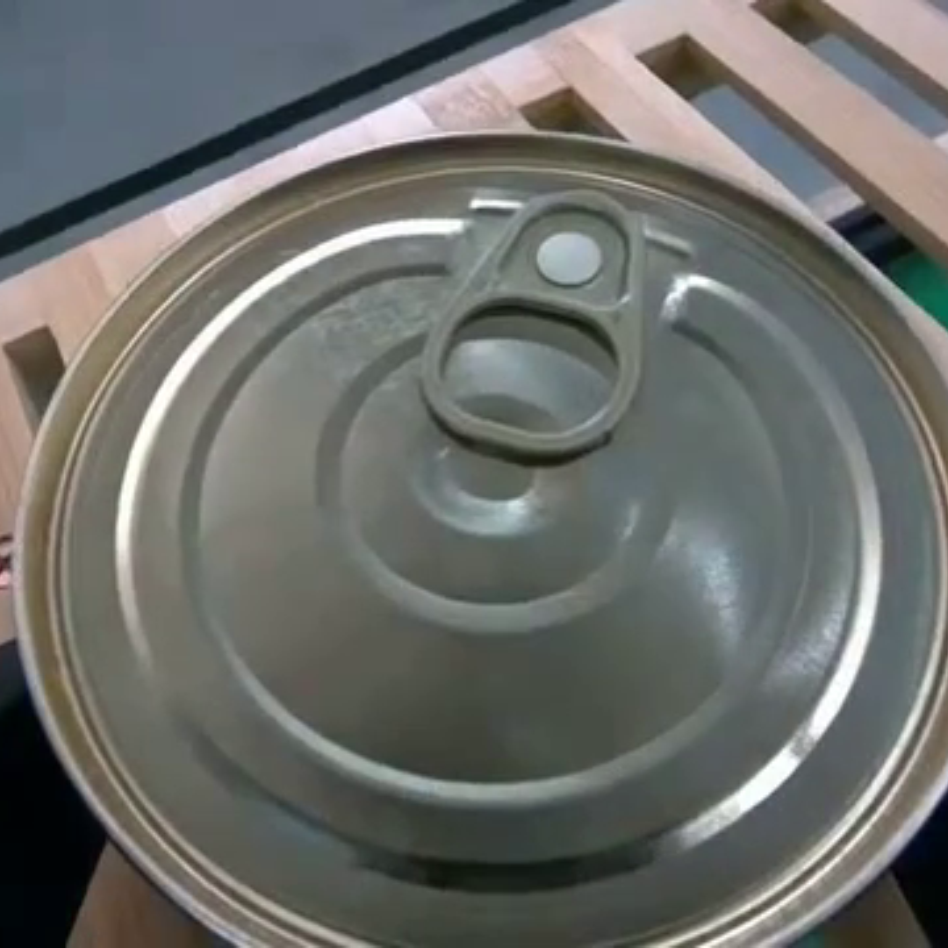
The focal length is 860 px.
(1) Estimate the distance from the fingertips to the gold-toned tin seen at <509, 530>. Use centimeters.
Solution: It measures 3.2 centimeters.
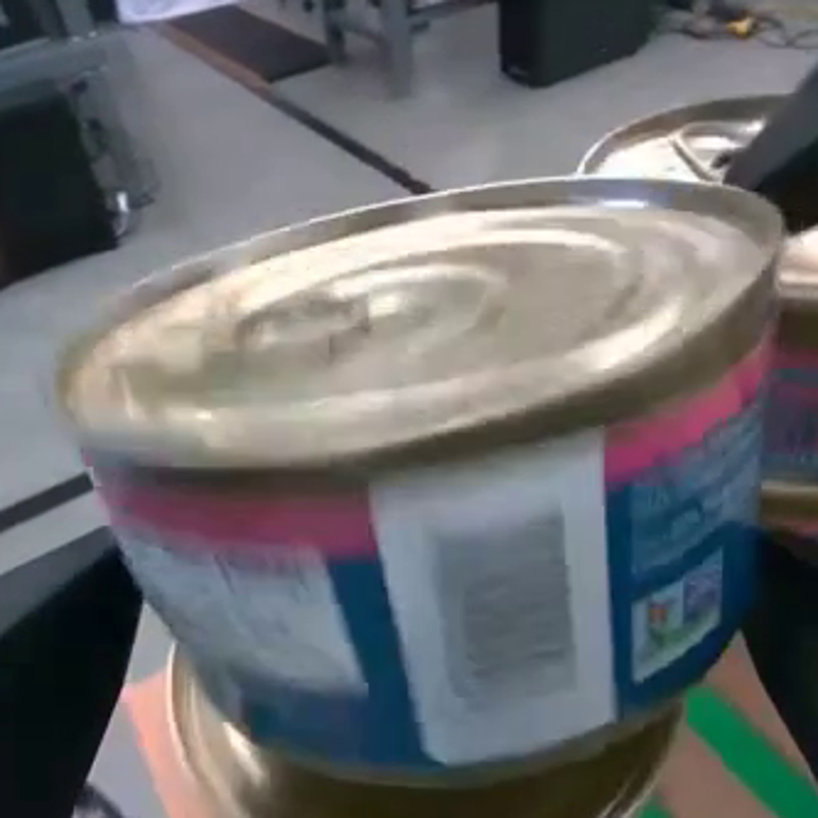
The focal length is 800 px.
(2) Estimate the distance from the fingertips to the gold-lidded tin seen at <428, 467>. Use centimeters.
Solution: It measures 4.4 centimeters.
